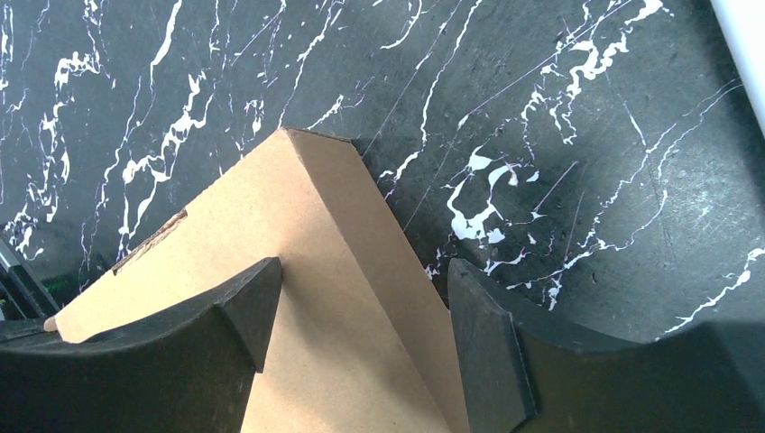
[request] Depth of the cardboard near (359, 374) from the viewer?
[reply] approximately 14.8 centimeters
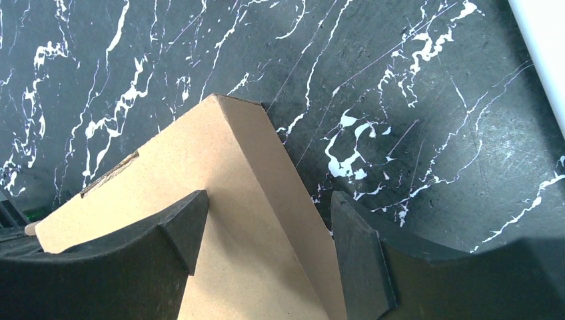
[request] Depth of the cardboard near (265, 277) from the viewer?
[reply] approximately 14.9 centimeters
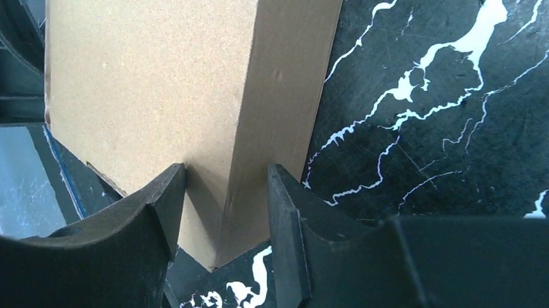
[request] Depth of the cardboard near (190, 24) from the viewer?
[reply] approximately 13.4 centimeters
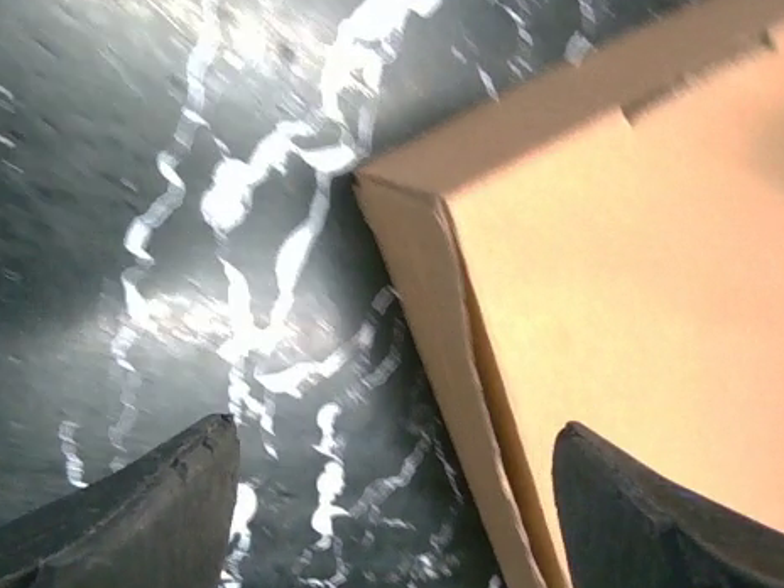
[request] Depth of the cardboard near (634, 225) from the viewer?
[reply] approximately 21.5 centimeters
